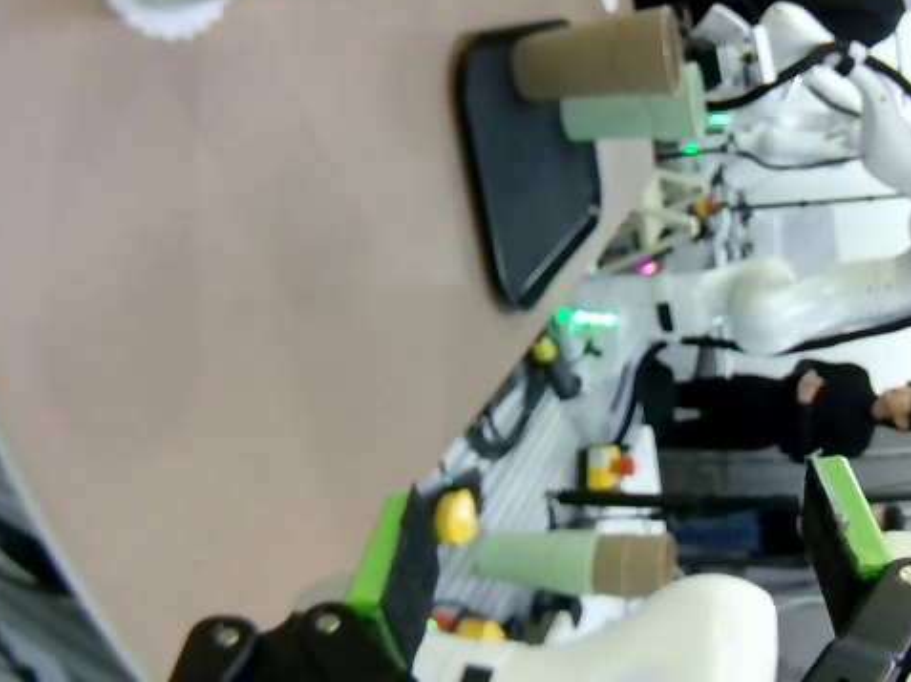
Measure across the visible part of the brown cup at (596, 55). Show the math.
Real size ≈ 6.3 cm
Endpoints: (590, 23), (605, 94)
Size in pixels = √((605 - 590)² + (94 - 23)²) = 73 px
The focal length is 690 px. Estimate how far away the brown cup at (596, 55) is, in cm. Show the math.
Depth = focal length × real size / size in pixels = 690 × 6.3 / 73 = 59.5 cm
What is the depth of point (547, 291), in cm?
72.2
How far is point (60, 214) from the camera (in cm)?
24.7
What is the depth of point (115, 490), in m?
0.262
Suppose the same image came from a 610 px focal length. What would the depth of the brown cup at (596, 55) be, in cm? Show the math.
Depth = focal length × real size / size in pixels = 610 × 6.3 / 73 = 52.6 cm
